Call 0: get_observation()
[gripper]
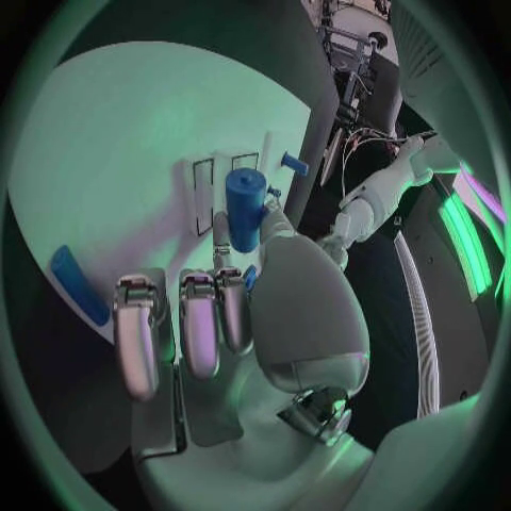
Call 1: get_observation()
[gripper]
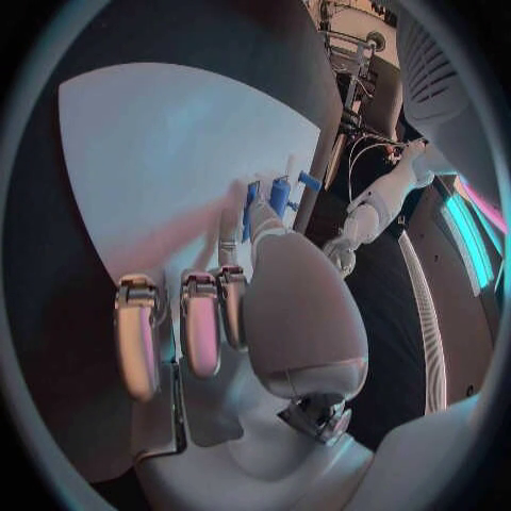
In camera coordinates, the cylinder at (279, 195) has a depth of fifteen centimetres.
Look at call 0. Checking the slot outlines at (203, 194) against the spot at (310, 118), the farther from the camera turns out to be the spot at (310, 118).
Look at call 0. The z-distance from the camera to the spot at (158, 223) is ten centimetres.
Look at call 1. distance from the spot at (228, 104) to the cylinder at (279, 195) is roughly nine centimetres
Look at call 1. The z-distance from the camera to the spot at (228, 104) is eight centimetres.
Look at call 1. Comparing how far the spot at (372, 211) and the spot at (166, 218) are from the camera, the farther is the spot at (372, 211).
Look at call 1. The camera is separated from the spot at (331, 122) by thirty-four centimetres.
